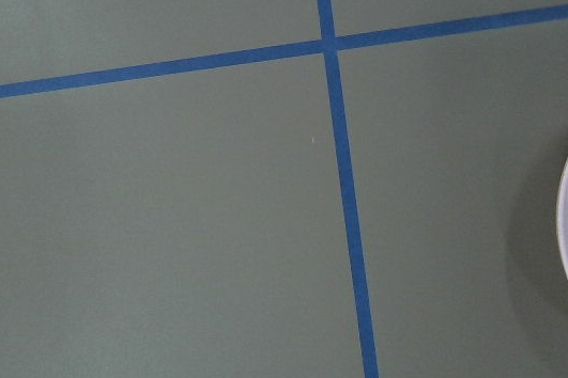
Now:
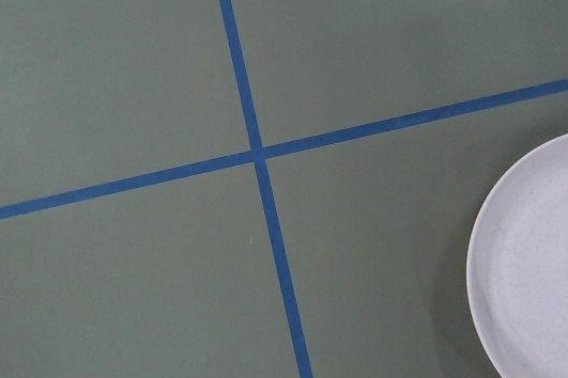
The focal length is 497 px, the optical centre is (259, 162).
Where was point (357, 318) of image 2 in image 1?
[423, 234]
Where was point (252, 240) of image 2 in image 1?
[314, 140]
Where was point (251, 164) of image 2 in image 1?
[321, 55]
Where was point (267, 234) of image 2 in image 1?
[332, 134]
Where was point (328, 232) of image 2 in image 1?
[400, 138]
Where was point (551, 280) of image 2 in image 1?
out of view
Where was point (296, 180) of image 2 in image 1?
[370, 78]
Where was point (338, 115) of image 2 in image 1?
[426, 7]
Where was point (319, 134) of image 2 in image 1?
[401, 26]
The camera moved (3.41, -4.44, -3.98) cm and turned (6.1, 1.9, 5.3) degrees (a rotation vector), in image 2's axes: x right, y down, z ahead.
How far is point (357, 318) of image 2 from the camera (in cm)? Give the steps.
In image 1: (423, 234)
Lens distortion: small
Without the rotation = (423, 234) rotated by (-6.1, -1.9, -5.3) degrees = (416, 273)
Shift in x = 416 - 357 = 59 px
Pixels from centre = 416 - 259 = 157 px
Depth = (focal length · move right - pixels from centre · move ahead) / shift = (497 · 3.41 - 157 · (-3.98)) / 59 = (1694.77 - (-624.86)) / 59 = 2319.63 / 59 = 39.3 cm
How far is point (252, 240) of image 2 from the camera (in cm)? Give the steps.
In image 1: (314, 140)
Lens distortion: small
Without the rotation = (314, 140) rotated by (-6.1, -1.9, -5.3) degrees = (298, 189)
Shift in y = 189 - 240 = -51 px
Pixels from centre = 189 - 162 = 27 px
Depth = (focal length · move down - pixels from centre · move ahead) / shift = (497 · (-4.44) - 27 · (-3.98)) / (-51) = (-2206.68 - (-107.46)) / (-51) = -2099.22 / (-51) = 41.2 cm
